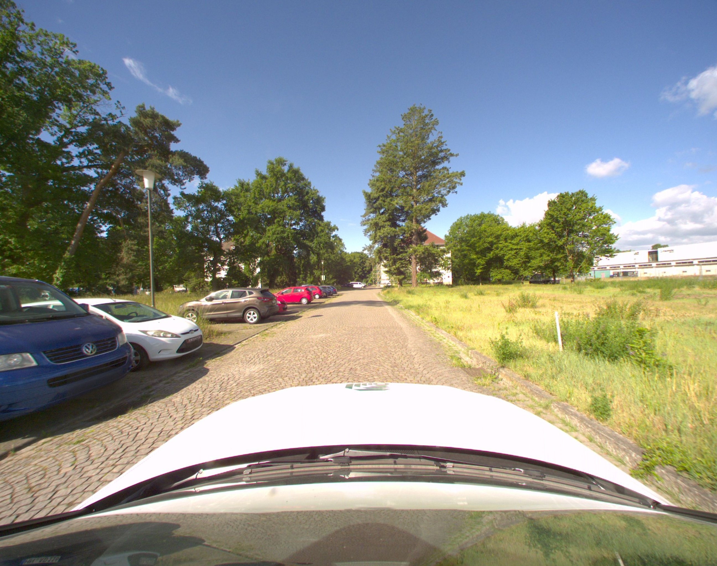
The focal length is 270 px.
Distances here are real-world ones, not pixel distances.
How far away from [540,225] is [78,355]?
145 ft

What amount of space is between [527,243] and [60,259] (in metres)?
53.5

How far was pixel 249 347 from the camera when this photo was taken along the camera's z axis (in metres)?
7.18

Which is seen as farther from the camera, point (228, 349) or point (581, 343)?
point (228, 349)

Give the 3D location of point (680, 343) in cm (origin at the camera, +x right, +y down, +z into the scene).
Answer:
(617, 119, 522)

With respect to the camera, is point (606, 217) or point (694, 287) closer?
point (694, 287)

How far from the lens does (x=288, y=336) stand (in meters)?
8.50

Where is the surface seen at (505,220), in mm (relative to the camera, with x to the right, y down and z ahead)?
(33557, -14279, 63242)

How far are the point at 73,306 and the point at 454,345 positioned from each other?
24.7ft

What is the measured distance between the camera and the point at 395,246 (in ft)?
141

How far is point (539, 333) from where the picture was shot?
224 inches

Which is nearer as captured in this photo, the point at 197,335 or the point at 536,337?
the point at 536,337

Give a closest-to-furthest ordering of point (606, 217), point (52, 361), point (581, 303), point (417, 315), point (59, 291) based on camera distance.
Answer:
point (52, 361) < point (59, 291) < point (417, 315) < point (581, 303) < point (606, 217)

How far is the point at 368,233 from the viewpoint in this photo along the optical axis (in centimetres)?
4970

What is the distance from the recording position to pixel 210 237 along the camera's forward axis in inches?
1410

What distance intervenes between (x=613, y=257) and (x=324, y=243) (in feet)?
138

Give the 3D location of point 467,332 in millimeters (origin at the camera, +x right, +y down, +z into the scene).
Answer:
(2907, 1405, 7507)

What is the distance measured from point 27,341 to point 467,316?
35.5ft

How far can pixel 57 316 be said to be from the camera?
391 cm

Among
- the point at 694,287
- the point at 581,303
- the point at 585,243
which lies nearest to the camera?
the point at 581,303

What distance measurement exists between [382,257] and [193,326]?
3827cm

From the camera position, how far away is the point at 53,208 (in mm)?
25547

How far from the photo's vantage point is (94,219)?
3008cm
